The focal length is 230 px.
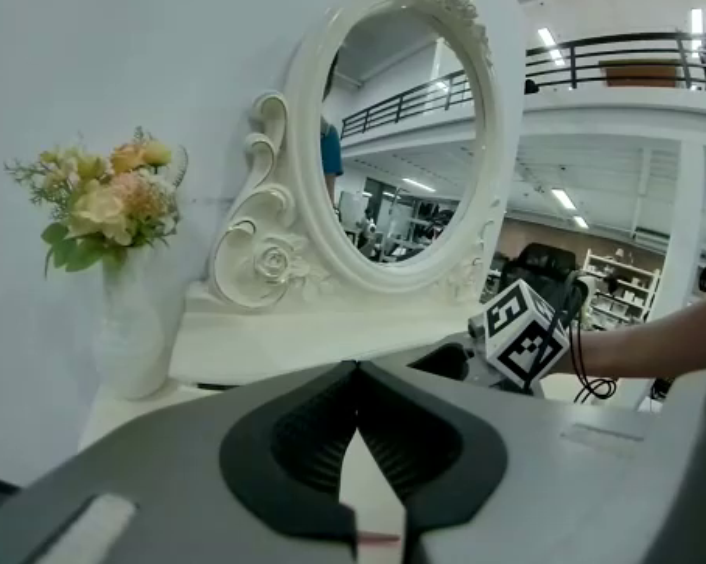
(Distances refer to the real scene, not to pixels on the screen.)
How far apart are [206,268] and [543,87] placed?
147.15 inches

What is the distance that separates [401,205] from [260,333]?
3967 millimetres

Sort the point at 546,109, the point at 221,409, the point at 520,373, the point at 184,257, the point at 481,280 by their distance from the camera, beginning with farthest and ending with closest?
1. the point at 546,109
2. the point at 481,280
3. the point at 184,257
4. the point at 520,373
5. the point at 221,409

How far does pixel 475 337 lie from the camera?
264 millimetres

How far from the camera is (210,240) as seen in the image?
1.029 feet

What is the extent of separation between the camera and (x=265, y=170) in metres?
0.286

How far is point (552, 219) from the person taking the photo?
3903mm

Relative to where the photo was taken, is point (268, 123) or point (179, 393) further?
point (268, 123)

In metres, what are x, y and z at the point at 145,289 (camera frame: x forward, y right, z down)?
(0.232, -0.252, 0.017)

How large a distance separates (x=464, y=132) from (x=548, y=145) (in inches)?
45.27

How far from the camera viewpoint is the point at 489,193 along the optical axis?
0.535 meters

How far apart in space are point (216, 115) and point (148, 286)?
249 mm

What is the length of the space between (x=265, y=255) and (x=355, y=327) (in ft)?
0.637

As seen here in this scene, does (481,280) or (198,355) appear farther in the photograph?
(481,280)

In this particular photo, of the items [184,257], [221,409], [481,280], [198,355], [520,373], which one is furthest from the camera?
[481,280]

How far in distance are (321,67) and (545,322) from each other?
420 mm

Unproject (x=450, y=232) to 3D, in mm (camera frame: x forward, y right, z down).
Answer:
(554, 246, -122)

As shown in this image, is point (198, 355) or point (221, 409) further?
point (198, 355)

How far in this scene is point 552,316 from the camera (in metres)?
0.202

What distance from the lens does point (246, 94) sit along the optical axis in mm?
255

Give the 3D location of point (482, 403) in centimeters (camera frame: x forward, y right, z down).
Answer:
(6.7, 4.1, 4.0)

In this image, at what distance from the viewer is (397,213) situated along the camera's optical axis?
392.8cm

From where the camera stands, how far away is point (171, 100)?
21.2cm
